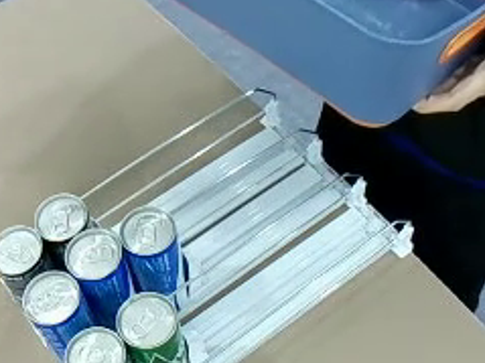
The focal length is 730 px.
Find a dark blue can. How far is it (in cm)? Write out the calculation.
Position in the image: (151, 242)
Edge pixels: (127, 257), (179, 247)
Apparent size = √((179 - 127)² + (257 - 247)²) = 53 px
Physical size ≈ 4.7 cm
Depth = focal length × physical size / apparent size = 730 × 4.7 / 53 = 64.7 cm
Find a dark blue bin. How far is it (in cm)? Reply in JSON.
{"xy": [372, 49], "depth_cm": 48.1}
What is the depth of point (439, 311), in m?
0.763
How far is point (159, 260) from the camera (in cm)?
64.9
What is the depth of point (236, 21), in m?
0.569
